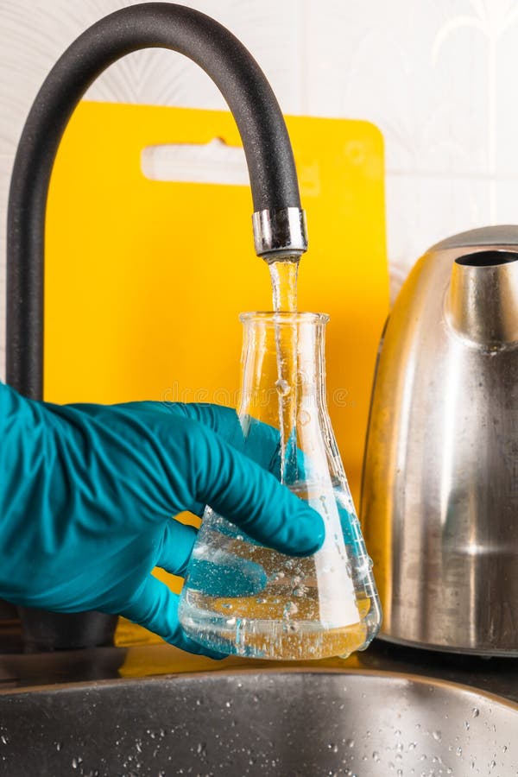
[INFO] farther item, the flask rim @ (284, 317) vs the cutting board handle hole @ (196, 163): the cutting board handle hole
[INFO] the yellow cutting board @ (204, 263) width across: 20.8 centimeters
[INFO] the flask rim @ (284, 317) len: 3.5 centimeters
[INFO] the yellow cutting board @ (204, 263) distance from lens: 82.9 centimeters
